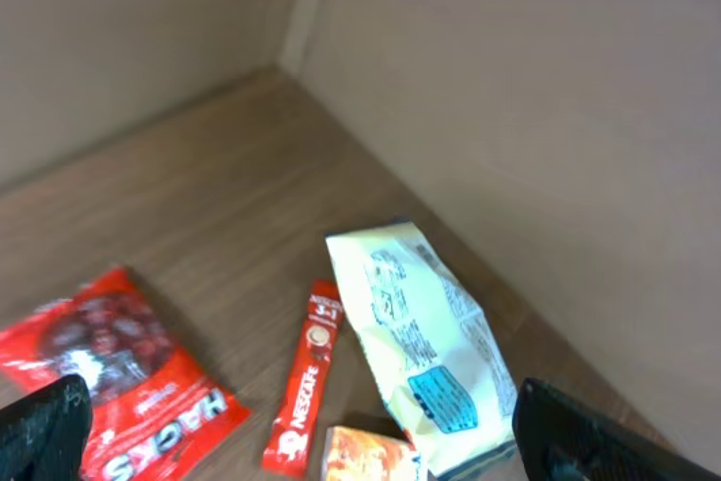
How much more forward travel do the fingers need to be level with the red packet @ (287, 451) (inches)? Estimated 6.0 inches.
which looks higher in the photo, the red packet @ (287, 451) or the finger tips In the photo, the finger tips appear higher than the red packet @ (287, 451).
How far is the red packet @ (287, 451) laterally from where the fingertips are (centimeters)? Close to 1.2 centimeters to the left.
